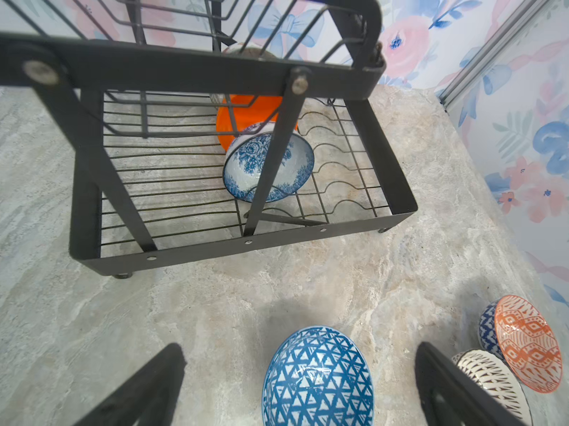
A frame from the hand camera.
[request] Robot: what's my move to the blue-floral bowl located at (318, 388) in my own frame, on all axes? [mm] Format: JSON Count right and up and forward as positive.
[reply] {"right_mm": 23, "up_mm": -198, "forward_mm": 103}
